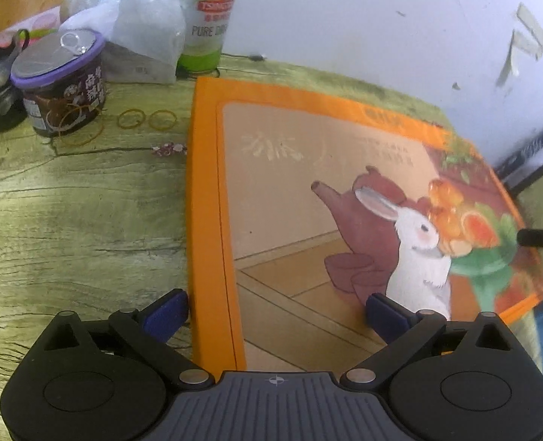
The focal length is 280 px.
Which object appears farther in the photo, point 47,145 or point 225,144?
point 47,145

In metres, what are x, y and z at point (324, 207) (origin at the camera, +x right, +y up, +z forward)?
(0.033, 0.008, 0.176)

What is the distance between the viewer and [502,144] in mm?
617

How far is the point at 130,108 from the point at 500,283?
0.41m

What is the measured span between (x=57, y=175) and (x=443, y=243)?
33.6 cm

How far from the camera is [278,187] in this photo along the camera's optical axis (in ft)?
0.57

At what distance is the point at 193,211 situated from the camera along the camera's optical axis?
144 millimetres

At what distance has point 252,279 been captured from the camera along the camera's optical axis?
135mm

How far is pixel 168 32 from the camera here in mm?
218

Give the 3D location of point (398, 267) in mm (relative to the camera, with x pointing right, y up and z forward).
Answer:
(82, -30, 169)

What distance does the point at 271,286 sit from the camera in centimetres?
13.6

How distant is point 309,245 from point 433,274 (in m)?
0.10

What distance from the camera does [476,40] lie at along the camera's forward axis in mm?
323

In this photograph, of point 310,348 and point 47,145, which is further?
point 47,145

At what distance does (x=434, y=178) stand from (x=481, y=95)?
43.7 centimetres

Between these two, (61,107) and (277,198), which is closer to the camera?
(277,198)

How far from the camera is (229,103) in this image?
0.651 ft
